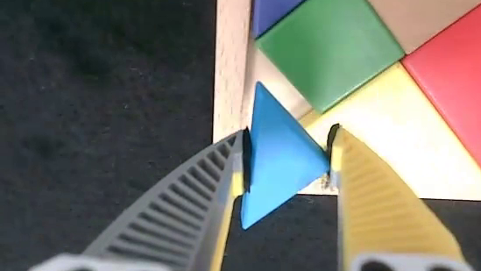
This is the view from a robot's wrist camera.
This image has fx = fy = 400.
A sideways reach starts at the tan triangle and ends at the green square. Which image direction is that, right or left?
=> left
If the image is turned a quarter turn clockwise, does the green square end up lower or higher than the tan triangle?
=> higher
